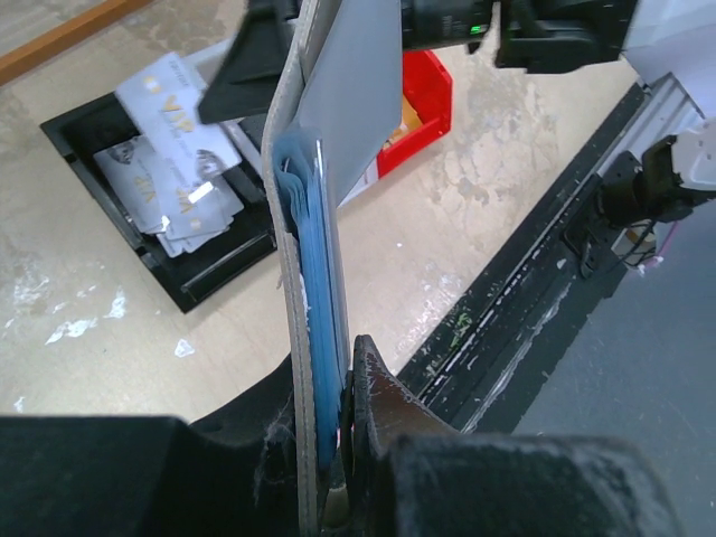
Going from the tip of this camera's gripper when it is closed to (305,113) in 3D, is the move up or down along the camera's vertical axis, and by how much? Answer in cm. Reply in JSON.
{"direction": "up", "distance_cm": 6.2}

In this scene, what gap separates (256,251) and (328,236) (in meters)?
0.332

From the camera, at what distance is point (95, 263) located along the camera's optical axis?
39.8cm

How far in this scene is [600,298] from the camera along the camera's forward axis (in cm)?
58.4

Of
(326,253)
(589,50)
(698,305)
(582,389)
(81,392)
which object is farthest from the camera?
(698,305)

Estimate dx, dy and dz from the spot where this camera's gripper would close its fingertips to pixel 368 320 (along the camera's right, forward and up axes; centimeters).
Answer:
(1.4, 32.9, -2.8)

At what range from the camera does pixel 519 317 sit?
539 mm

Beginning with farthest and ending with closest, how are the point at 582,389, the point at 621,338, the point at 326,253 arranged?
1. the point at 621,338
2. the point at 582,389
3. the point at 326,253

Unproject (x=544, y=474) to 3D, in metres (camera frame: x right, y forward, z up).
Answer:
(0.013, 0.031, -0.014)

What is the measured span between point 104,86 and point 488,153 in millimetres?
445

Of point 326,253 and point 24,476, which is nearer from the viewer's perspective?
point 24,476

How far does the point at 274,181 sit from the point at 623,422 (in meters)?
0.630

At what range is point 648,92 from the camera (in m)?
0.707

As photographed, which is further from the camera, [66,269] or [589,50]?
[66,269]

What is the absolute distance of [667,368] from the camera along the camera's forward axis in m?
0.603

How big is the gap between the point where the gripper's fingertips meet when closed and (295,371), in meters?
0.067

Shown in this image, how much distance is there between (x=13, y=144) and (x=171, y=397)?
27.2cm

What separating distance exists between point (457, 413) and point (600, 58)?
14.53 inches

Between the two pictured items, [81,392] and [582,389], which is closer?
[81,392]

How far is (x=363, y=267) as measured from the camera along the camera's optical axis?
0.485 m

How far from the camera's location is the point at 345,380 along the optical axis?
9.8cm

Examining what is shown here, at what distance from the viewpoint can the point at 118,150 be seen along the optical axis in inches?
15.86

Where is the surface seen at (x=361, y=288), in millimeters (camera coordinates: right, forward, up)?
(-2, 480, -17)

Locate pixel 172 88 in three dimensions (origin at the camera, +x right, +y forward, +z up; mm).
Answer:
(-141, 320, 136)

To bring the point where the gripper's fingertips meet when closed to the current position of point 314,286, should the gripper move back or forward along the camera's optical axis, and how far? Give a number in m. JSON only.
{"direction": "back", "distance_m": 0.061}

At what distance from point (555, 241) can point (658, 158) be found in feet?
0.488

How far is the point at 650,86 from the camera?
718mm
